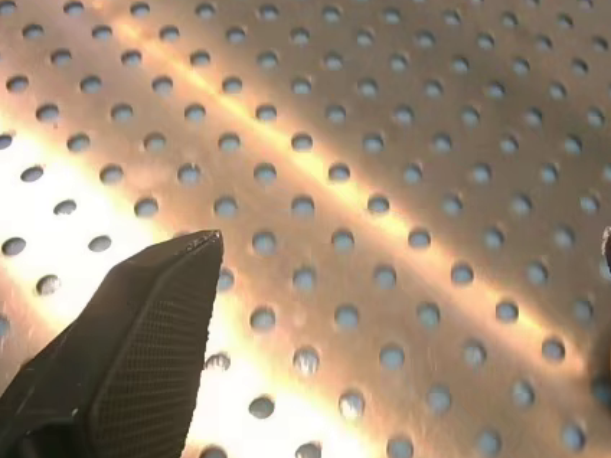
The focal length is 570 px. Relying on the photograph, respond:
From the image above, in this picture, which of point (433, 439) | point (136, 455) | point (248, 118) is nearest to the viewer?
point (136, 455)

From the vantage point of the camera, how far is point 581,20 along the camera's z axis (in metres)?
0.23

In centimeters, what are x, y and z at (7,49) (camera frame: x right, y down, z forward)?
(-10.3, -6.3, 20.0)

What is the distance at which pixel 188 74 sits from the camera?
0.20 m

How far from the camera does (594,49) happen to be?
21.9cm

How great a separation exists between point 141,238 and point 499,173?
0.387 ft

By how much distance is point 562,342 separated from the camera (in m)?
0.17

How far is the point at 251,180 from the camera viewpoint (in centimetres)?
18.4

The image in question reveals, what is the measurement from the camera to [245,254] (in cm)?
17.3

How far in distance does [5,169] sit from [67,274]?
0.04 m

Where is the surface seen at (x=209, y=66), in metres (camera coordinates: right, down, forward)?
(-0.034, -0.058, 0.203)

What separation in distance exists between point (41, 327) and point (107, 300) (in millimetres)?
100

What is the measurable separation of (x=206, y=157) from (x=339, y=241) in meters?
0.05

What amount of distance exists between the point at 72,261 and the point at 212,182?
1.82 inches

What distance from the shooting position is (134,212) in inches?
6.96

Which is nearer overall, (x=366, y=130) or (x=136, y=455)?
(x=136, y=455)

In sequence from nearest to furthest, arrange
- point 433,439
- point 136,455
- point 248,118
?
point 136,455
point 433,439
point 248,118

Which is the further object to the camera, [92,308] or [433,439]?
[433,439]

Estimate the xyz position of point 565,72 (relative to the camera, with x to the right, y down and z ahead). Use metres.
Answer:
(0.102, -0.062, 0.213)

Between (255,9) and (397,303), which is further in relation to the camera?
(255,9)

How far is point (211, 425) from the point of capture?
15.3cm

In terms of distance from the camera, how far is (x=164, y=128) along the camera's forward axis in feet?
0.62

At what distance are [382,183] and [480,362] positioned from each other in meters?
0.06
